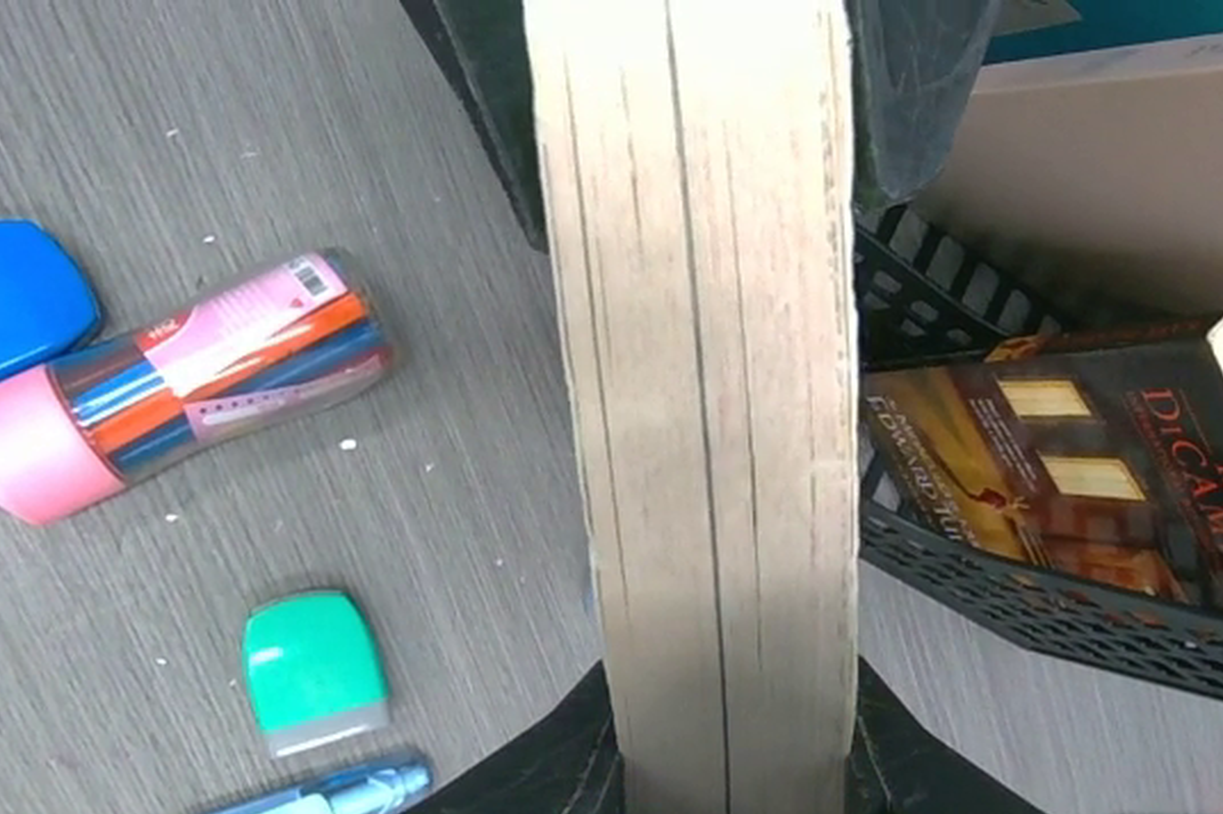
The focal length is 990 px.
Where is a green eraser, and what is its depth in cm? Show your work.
Pixel: (320, 696)
Edges: (291, 598), (332, 741)
Span in the image = sqrt((332 - 291)^2 + (741 - 598)^2) = 149 px
Real span: about 5.2 cm
Depth = focal length * real span / span in the image = 990 * 5.2 / 149 = 34.6 cm
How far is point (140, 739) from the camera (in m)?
0.337
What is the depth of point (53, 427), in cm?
28.4
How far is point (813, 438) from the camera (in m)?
0.097
